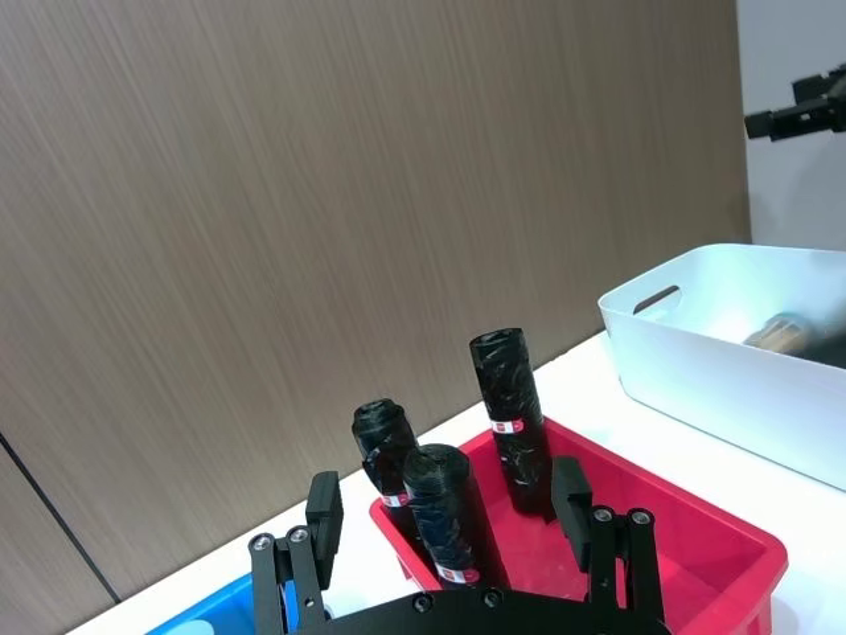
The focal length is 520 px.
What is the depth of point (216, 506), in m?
0.53
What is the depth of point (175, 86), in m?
0.45
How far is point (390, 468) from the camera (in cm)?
36.9
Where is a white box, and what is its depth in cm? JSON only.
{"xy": [773, 404], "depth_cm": 40.2}
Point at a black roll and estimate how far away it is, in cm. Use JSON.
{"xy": [447, 506], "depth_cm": 28.7}
